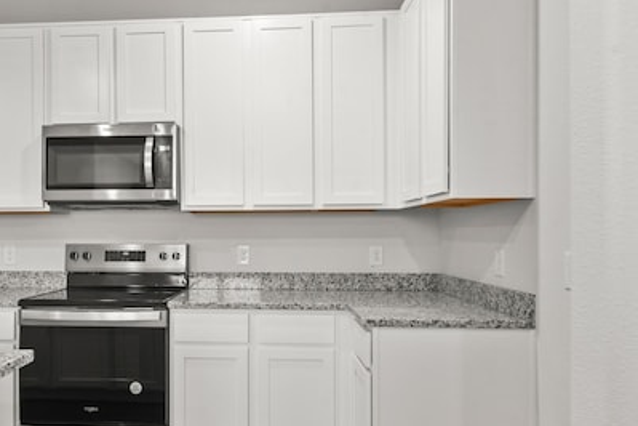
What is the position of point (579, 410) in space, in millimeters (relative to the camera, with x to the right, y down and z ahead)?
(402, 309, 1003)

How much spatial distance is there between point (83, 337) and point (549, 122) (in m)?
2.24

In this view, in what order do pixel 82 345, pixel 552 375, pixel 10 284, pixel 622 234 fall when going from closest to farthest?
pixel 622 234 < pixel 552 375 < pixel 82 345 < pixel 10 284

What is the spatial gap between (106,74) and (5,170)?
2.54 feet

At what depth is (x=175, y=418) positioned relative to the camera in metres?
2.92

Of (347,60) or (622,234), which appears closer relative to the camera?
(622,234)

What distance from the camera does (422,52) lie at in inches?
109

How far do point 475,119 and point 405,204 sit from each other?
88 cm

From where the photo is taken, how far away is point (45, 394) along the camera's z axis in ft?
9.40

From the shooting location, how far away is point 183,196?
326cm

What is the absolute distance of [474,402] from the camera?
238cm

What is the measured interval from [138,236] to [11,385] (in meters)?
1.09

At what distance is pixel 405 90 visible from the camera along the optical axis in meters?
3.13

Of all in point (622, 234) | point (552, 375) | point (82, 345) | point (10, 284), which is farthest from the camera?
point (10, 284)

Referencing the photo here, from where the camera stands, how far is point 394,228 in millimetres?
3624

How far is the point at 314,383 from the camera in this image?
9.77 ft

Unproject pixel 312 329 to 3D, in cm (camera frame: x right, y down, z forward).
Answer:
(-4, 57, 299)

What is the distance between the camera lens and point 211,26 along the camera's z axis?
3.27m

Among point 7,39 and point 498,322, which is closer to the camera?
point 498,322

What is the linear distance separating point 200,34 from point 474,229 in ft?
5.67

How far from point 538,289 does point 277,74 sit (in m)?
1.72

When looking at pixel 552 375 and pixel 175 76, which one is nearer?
pixel 552 375

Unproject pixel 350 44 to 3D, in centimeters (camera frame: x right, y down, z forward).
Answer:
(16, -88, 329)
